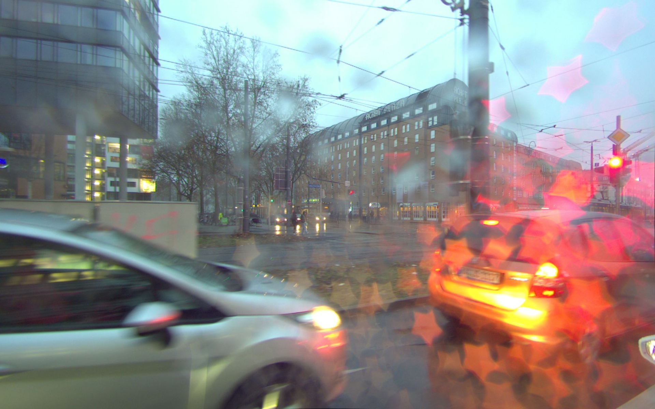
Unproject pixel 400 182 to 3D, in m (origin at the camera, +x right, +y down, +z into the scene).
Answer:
(15.40, -5.16, 73.32)

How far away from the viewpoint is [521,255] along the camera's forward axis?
3479mm

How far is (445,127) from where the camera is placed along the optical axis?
7.28 metres

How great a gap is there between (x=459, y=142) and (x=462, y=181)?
0.78 m

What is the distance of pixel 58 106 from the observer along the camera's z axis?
29.1 meters

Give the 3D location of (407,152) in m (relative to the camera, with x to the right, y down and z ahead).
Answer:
(17.92, -12.15, 77.19)

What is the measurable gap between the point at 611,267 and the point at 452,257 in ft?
5.05

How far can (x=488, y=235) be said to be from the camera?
4.05 meters

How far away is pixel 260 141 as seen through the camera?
36.4 m

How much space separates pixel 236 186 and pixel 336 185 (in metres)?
6.44

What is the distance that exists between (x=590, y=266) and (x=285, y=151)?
123 feet

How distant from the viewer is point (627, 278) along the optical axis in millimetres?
3549

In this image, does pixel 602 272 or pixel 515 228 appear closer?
pixel 602 272

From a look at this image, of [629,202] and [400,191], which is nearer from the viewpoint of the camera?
[629,202]

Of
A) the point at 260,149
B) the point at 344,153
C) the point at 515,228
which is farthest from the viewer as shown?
the point at 260,149

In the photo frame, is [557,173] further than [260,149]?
No

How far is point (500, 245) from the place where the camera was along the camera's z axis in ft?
12.8

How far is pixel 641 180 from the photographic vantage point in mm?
10714

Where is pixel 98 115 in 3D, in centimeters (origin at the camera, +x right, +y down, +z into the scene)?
(-2194, -832, 3176)

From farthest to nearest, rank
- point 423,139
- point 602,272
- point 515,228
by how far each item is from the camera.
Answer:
1. point 423,139
2. point 515,228
3. point 602,272

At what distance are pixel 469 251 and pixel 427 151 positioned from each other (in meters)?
72.5

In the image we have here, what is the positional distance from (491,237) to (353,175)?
727 inches

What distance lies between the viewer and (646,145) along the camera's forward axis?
10619 millimetres
